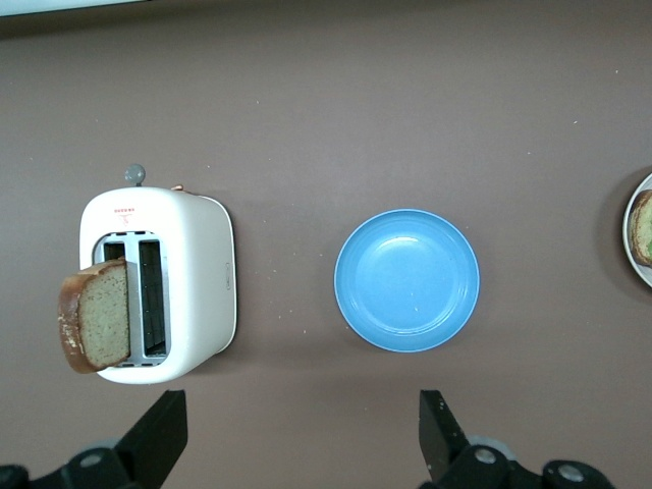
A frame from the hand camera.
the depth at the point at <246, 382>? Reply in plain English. The range from the camera to the point at <246, 382> is 59.1 cm.
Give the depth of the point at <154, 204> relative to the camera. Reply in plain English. The z-distance from the camera to the point at <154, 204> is 43.2 cm.
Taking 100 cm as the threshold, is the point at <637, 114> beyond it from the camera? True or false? false
